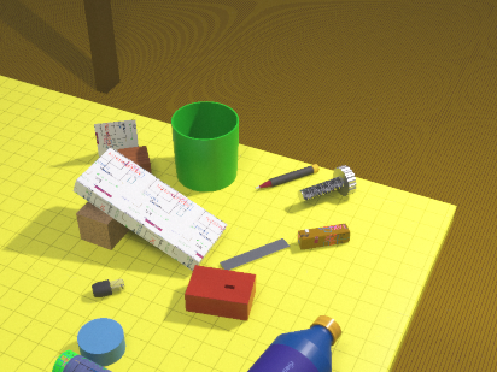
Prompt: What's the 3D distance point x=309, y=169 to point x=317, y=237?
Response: 0.14 m.

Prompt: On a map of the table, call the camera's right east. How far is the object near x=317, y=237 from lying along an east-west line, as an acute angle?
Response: 14°.

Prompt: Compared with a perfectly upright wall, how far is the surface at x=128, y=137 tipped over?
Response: 0°.

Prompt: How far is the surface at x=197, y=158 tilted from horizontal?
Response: 89°.

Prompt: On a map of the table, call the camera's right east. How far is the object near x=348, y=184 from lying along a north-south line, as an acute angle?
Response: 61°.

